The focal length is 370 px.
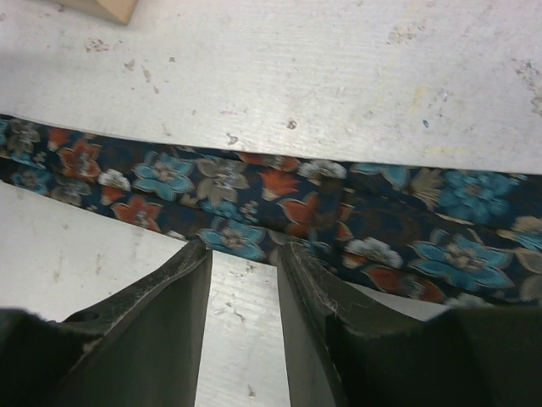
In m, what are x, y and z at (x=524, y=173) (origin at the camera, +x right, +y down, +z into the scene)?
(0.123, -0.015, 0.184)

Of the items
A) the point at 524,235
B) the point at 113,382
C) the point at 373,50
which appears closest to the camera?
the point at 113,382

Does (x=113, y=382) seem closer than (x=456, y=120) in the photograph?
Yes

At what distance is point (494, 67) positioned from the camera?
191mm

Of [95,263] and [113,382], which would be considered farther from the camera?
[95,263]

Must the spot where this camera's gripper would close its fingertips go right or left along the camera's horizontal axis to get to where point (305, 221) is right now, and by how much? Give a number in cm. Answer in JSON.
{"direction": "right", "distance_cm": 3.0}

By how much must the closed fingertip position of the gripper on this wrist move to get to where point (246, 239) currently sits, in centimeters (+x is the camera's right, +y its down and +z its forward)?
(-0.2, 0.3, 6.4)

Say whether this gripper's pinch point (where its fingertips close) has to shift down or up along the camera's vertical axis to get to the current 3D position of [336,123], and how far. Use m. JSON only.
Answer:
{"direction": "up", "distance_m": 0.063}

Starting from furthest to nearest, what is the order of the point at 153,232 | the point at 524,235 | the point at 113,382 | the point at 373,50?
1. the point at 153,232
2. the point at 373,50
3. the point at 524,235
4. the point at 113,382

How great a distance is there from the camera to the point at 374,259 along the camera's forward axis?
192 millimetres

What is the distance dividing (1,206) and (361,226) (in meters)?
0.266

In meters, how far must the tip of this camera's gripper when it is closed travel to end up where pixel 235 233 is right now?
0.066

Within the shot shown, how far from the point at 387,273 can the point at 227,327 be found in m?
0.097

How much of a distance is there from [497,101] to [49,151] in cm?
27.5

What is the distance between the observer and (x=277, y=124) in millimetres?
218

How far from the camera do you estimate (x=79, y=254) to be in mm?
249

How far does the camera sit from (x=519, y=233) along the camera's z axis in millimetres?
176

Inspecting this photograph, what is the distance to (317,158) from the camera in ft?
0.691

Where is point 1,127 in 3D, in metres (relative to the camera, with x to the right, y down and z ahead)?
(-0.201, -0.057, 0.260)

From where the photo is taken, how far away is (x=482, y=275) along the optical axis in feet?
0.587

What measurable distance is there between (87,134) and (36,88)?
0.069m

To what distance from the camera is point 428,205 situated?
18.7 centimetres

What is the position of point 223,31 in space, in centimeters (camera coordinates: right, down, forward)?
(-3.0, -10.9, 23.1)

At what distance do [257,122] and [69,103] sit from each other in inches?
5.74

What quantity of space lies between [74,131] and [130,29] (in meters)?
0.082

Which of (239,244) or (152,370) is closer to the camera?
(152,370)

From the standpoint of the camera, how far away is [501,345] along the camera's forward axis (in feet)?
0.106
